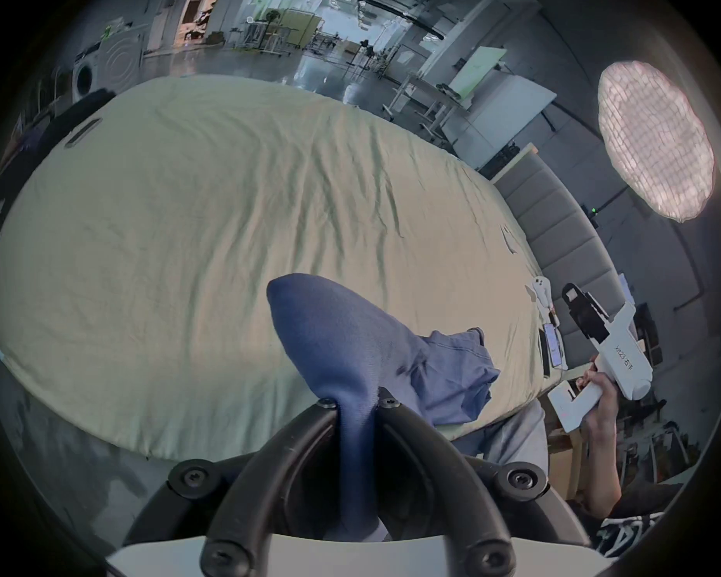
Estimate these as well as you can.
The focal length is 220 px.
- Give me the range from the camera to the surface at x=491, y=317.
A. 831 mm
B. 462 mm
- B
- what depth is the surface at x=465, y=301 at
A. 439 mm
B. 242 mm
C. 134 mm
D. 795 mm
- A
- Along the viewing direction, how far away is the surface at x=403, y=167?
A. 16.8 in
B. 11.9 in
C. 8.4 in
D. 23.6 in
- D
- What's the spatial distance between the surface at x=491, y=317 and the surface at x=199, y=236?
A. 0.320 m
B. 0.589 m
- B
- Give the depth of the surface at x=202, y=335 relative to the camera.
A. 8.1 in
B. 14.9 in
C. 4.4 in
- A
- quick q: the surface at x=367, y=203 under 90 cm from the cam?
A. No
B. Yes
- B
